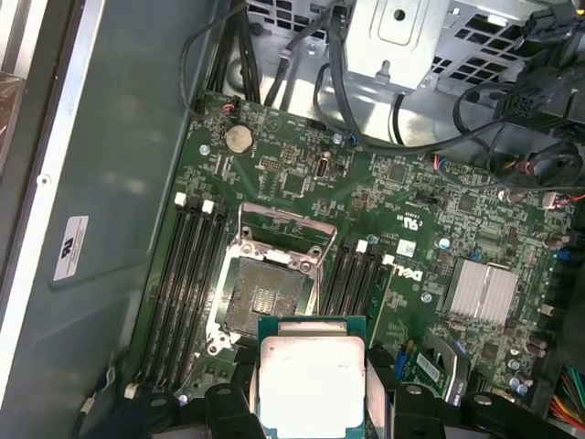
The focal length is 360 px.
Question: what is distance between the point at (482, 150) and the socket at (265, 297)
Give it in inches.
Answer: 8.3 in

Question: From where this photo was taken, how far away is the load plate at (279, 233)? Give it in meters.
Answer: 0.280 m

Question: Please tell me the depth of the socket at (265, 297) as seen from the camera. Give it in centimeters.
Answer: 27.8 cm

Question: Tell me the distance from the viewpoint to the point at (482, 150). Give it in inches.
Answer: 11.4 in

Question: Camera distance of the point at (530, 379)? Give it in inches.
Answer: 11.1 in

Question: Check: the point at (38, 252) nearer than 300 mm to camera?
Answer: yes

